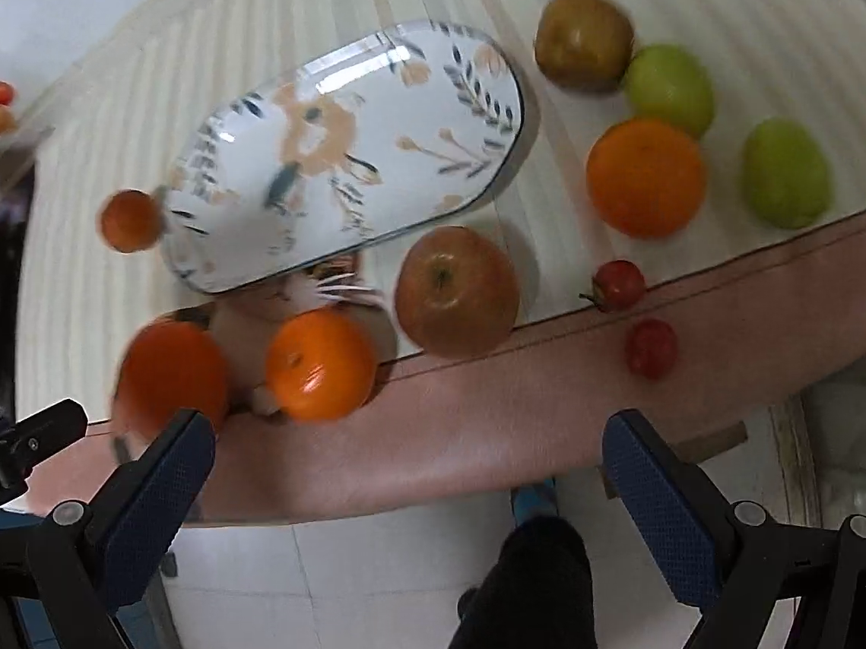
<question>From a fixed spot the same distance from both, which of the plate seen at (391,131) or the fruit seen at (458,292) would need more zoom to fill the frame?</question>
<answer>The fruit.</answer>
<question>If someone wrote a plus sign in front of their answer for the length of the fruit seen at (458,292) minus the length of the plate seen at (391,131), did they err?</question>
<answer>Yes.</answer>
